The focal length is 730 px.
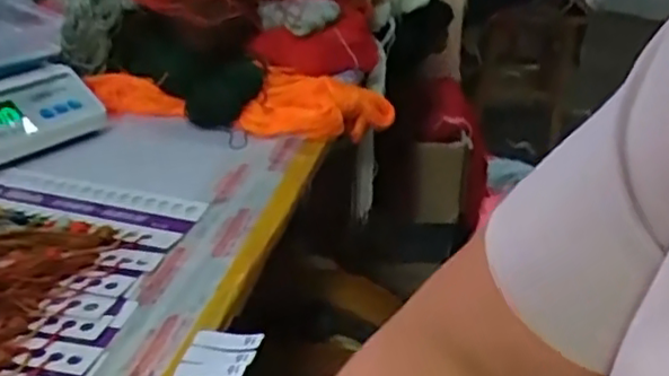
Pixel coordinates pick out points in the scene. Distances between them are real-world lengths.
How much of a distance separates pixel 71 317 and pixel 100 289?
0.035 meters

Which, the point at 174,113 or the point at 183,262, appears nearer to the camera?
the point at 183,262

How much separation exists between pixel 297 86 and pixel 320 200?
0.163 m

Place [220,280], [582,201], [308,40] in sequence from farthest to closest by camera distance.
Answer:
[308,40]
[220,280]
[582,201]

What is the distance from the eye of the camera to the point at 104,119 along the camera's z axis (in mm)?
771

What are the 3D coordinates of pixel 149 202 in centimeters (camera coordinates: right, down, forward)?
(-16.6, 1.3, 65.5)

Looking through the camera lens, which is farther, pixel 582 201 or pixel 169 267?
pixel 169 267

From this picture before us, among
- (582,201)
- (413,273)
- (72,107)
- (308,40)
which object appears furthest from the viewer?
(413,273)

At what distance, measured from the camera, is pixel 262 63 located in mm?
843

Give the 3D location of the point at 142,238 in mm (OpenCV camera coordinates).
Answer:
(-161, 43, 612)

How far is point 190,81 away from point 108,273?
0.295 metres

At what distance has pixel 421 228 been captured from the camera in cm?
129.8

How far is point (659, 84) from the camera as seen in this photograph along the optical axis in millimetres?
263

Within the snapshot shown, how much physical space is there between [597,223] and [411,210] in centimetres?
97.9

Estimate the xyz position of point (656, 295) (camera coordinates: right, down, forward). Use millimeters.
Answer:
(104, 35, 237)

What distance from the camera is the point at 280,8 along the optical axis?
85.8 cm

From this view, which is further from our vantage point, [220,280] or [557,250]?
[220,280]

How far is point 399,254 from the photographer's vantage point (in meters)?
1.297

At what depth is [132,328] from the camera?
0.514 metres

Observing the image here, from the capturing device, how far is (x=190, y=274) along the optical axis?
0.575 metres

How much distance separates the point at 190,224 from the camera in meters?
0.642

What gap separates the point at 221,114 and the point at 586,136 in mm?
627

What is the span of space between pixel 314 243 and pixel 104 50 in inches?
14.15
